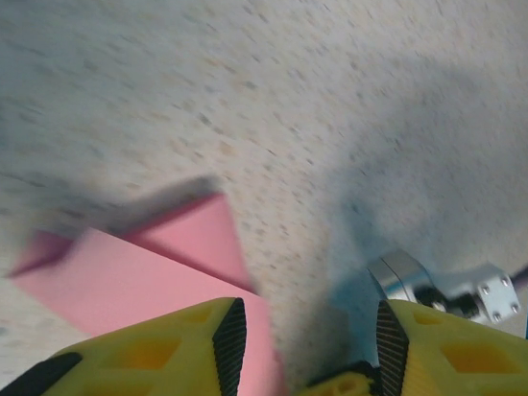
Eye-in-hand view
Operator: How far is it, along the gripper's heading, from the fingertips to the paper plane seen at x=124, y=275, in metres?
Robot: It's 0.039 m.
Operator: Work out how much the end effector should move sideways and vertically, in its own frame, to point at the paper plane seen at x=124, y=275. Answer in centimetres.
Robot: Move 7.0 cm left and 2.3 cm down.
